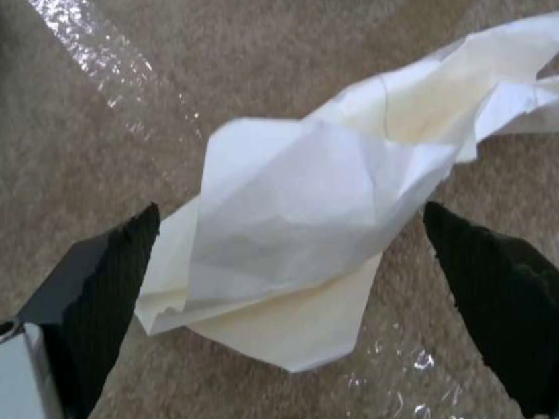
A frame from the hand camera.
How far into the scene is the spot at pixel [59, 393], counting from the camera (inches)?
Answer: 2.7 inches from the camera.
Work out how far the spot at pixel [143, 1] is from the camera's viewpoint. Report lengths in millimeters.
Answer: It's about 299 millimeters away.
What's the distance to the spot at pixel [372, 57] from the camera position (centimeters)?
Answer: It's roughly 24.5 centimeters from the lens.
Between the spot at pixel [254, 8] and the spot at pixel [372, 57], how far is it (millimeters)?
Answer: Best guess: 107 millimeters.
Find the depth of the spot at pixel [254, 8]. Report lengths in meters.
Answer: It's roughly 0.281 meters from the lens.
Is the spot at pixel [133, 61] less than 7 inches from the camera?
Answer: no
